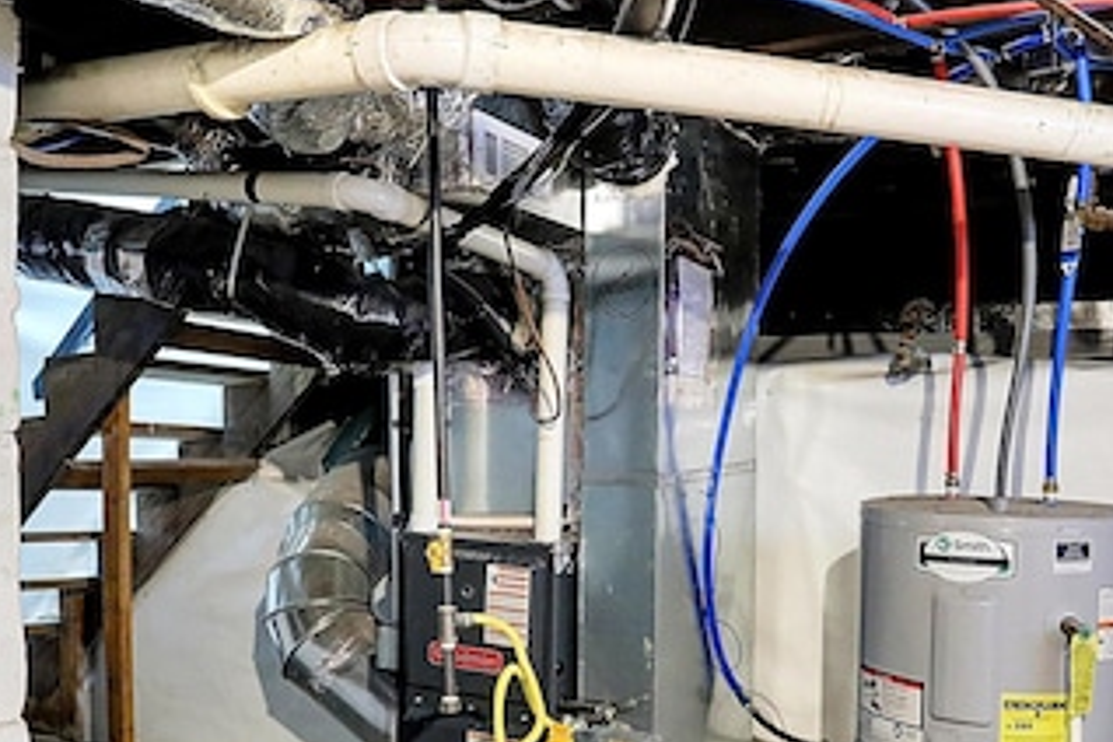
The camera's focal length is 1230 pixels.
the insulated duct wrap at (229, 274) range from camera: 2378 millimetres.
